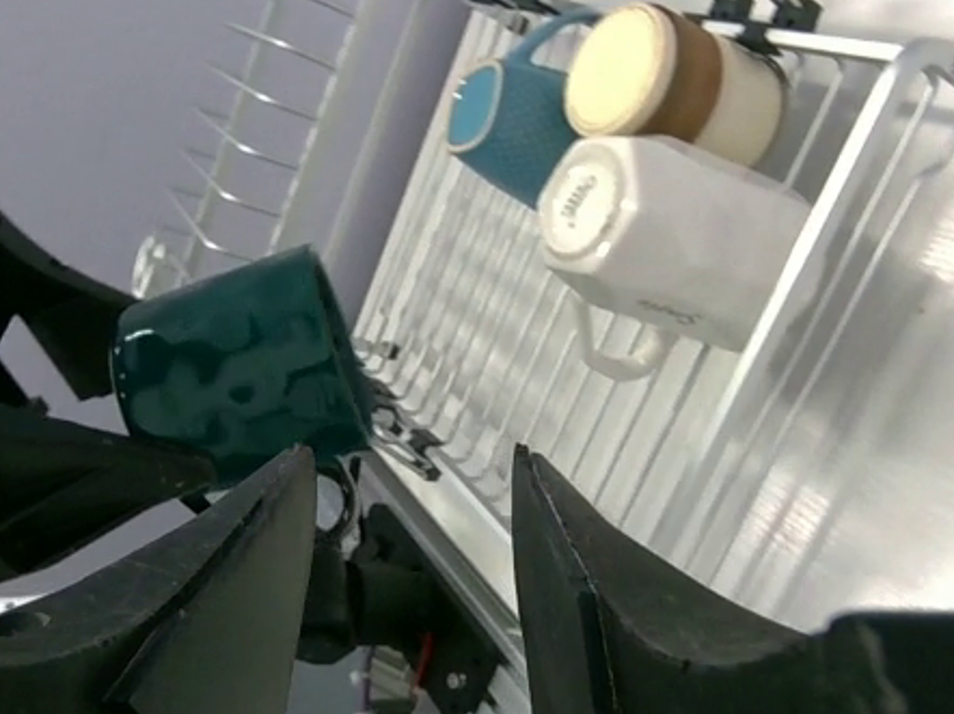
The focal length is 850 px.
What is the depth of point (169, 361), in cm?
32.1
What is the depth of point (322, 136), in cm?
47.8
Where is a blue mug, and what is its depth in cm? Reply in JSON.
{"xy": [512, 132], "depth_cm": 43.5}
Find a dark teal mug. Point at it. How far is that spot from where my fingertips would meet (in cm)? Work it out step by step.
Where the fingertips would meet: pixel (409, 468), depth ~ 14.9 cm
Dark teal mug: pixel (234, 367), depth ~ 32.1 cm
Ahead = object depth - fingertip depth = 32.1 - 14.9 = 17.2 cm
Right of the fingertips ~ -7.3 cm
Down from the fingertips ~ -1.7 cm
Straight-line distance = sqrt(ahead**2 + right**2 + down**2) = sqrt(17.2**2 + (-7.3)**2 + (-1.7)**2) = 18.8 cm
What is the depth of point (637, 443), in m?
0.51
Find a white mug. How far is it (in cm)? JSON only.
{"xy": [670, 238], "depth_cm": 33.3}
